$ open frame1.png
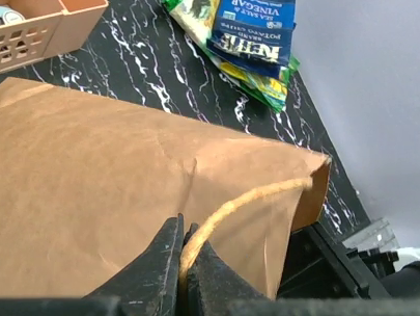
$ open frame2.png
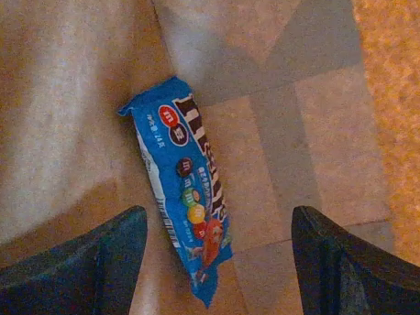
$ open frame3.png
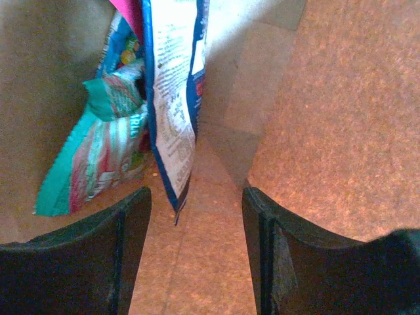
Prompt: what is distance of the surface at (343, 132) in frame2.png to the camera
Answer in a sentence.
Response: I'd say 9.3 inches.

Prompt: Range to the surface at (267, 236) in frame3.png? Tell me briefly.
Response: About 3.5 inches from the camera.

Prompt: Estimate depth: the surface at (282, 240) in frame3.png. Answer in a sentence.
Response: That's 2.9 inches.

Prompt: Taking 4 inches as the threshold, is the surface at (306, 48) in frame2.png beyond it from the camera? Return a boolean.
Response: True

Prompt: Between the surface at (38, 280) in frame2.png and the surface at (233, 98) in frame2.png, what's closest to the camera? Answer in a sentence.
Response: The surface at (38, 280) in frame2.png is in front.

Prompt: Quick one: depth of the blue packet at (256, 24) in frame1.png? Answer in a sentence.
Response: It's 29.0 inches away.

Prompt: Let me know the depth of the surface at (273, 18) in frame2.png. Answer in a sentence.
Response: It's about 8.9 inches away.

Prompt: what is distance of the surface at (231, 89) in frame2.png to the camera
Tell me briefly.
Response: Maybe 9.7 inches.

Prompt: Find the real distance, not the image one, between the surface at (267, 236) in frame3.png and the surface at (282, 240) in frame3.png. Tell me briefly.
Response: Roughly 0.6 inches in a straight line.

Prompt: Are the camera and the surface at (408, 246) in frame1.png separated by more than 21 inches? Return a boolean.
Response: True

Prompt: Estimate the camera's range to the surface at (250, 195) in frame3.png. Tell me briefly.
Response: About 4.9 inches from the camera.

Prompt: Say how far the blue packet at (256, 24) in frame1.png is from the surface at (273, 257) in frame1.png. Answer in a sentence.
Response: That's roughly 25.9 inches.

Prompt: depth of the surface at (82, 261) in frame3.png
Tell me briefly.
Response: 2.5 inches from the camera.

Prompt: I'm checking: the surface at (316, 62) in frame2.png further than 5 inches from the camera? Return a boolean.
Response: True

